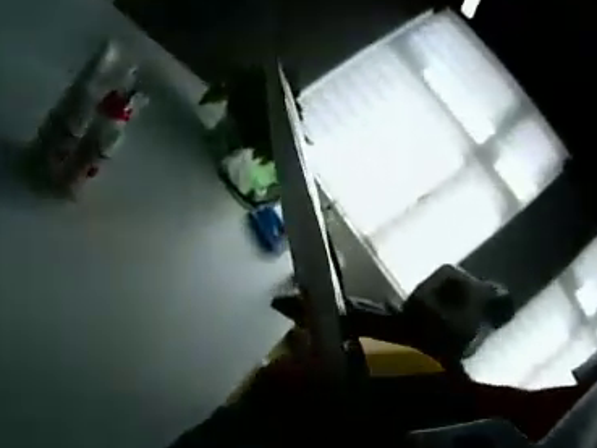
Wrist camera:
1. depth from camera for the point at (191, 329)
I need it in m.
It's about 0.45 metres away.
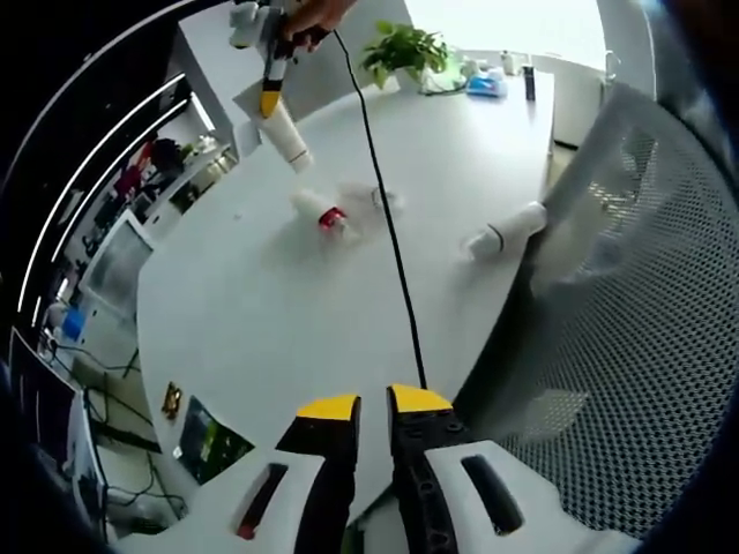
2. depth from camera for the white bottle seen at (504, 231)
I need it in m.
It's about 0.23 metres away.
